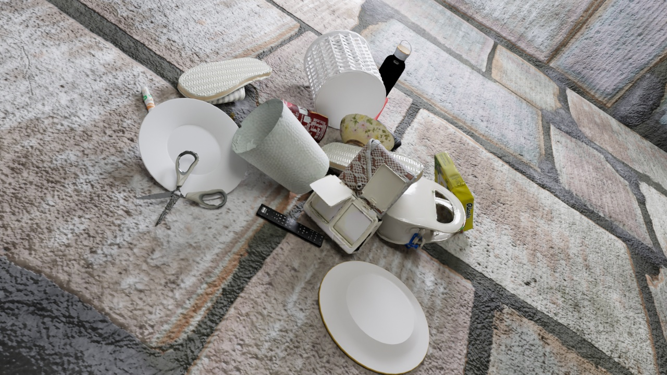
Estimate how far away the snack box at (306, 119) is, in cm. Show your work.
Opposite edges: (283, 100), (319, 142)
Physical span parallel to the image plane: about 13.0 cm
Span in the image = sqrt((319 - 283)^2 + (142 - 100)^2) = 55 px
Focal length: about 480 px
Depth = focal length * physical span / span in the image = 480 * 13.0 / 55 = 113.5 cm
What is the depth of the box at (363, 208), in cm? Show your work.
Opposite edges: (385, 164), (329, 236)
Physical span parallel to the image plane: about 17.3 cm
Span in the image = sqrt((385 - 329)^2 + (236 - 164)^2) = 91 px
Depth = focal length * physical span / span in the image = 480 * 17.3 / 91 = 91.3 cm
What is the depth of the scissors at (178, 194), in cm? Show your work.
Opposite edges: (137, 198), (197, 154)
Physical span parallel to the image plane: about 13.2 cm
Span in the image = sqrt((197 - 137)^2 + (198 - 154)^2) = 74 px
Depth = focal length * physical span / span in the image = 480 * 13.2 / 74 = 85.6 cm
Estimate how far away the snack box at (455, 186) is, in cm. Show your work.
Opposite edges: (434, 155), (473, 227)
Physical span parallel to the image plane: about 20.3 cm
Span in the image = sqrt((473 - 434)^2 + (227 - 155)^2) = 82 px
Depth = focal length * physical span / span in the image = 480 * 20.3 / 82 = 118.8 cm
